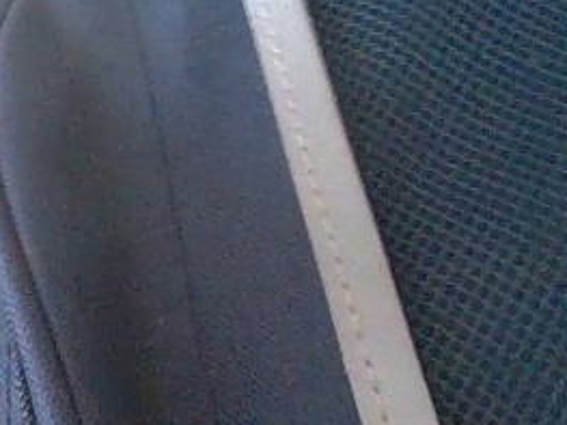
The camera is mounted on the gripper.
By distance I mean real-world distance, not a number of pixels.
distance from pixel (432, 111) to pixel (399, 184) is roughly 1.4 cm
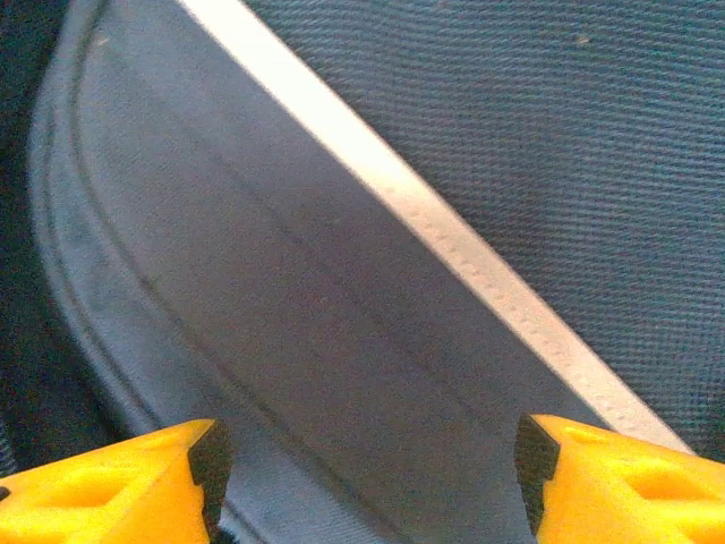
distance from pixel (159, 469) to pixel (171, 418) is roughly 4.9 cm
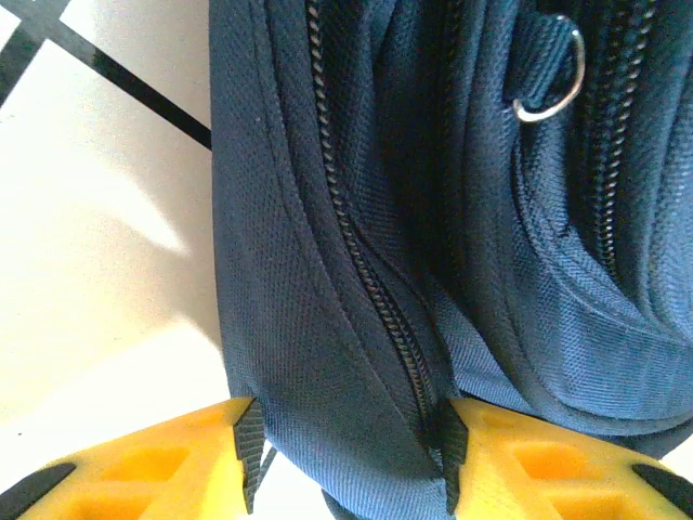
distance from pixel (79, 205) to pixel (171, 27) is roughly 4.1 cm
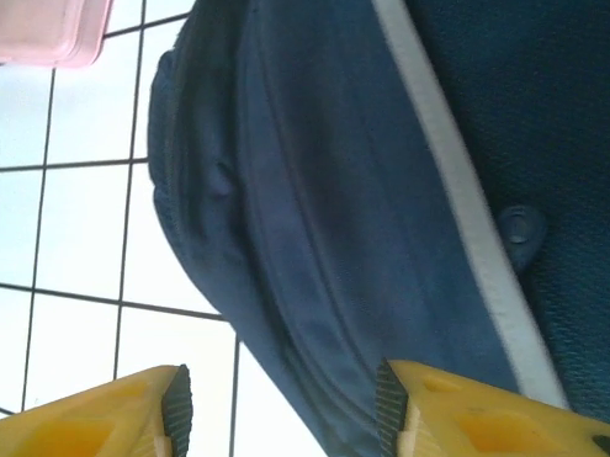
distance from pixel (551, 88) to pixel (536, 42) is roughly 1.4 cm
